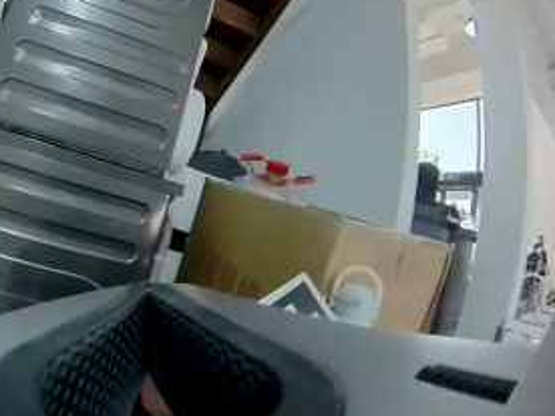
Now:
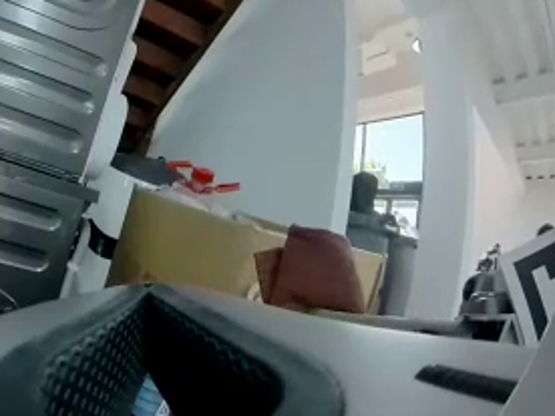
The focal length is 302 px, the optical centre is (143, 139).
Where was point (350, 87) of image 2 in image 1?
[414, 73]
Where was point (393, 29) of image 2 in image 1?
[443, 11]
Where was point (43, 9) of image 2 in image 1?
[120, 9]
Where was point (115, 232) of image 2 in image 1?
[186, 225]
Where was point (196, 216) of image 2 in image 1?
[277, 207]
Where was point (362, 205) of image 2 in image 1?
[425, 196]
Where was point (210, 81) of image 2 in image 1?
[265, 72]
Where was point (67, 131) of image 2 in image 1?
[152, 128]
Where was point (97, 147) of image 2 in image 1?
[181, 142]
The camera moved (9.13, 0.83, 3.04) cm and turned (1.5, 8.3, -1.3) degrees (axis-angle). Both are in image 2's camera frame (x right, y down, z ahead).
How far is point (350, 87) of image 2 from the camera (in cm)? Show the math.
Same point in image 1: (414, 73)
Lens distortion: too large to triangulate
Depth ≈ 103.2 cm
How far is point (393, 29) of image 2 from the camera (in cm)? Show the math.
Same point in image 1: (443, 11)
Lens distortion: too large to triangulate
Depth ≈ 271.2 cm
